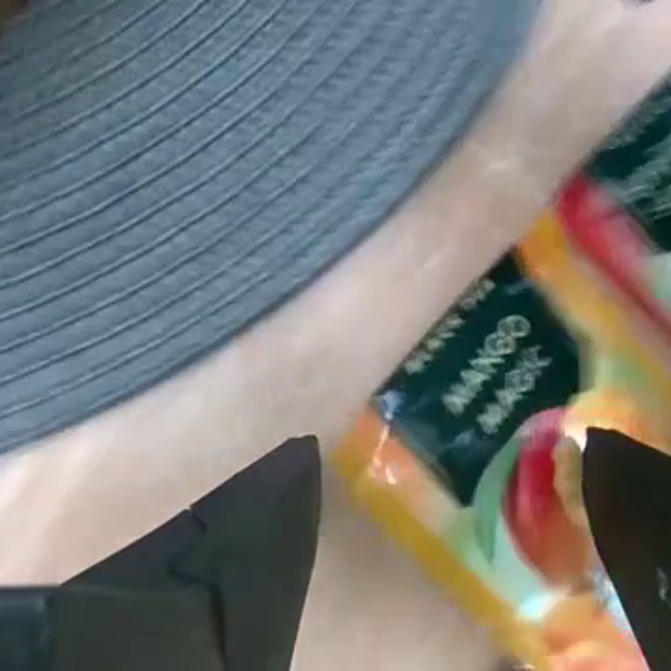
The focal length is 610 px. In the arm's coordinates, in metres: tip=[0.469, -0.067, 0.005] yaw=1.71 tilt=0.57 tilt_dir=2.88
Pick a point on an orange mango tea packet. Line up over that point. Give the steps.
Orange mango tea packet: at (507, 420)
Spot straight below the gripper: (446, 446)
Error right in the picture ≈ 0.012 m
Error up in the picture ≈ 0.004 m
Picture right, in the arm's axes = (cos(yaw), sin(yaw)) = (cos(1.71), sin(1.71)) = (-0.139, 0.990)
Picture up, in the arm's axes = (-sin(yaw), cos(yaw)) = (-0.990, -0.139)
Move = error right × picture right + error up × picture up = 0.012 × (-0.139, 0.990) + 0.004 × (-0.990, -0.139) = (-0.006, 0.011) m
Target = tip + move = (0.469, -0.067) + (-0.006, 0.011) = (0.463, -0.056) m
Distance to move = √((-0.006)² + 0.011²) = 0.013 m
Lined up already (within 0.02 m)? 0.013 < 0.02, so yes
